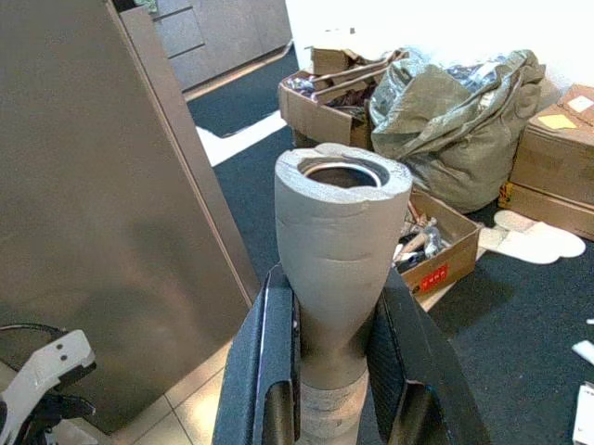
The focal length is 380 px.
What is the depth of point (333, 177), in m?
0.080
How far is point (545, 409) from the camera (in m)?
0.830
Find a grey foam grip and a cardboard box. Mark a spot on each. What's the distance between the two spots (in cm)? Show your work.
Grey foam grip: at (337, 232), depth ≈ 6.7 cm
Cardboard box: at (563, 213), depth ≈ 114.7 cm
Difference in the image plane ≈ 80.8 cm
Depth difference = 114.7 − 6.7 = 108.0 cm
Total distance = √(difference in the image plane² + depth difference²) = √(80.8² + 108.0²) = 134.9 cm
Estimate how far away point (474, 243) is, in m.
1.043
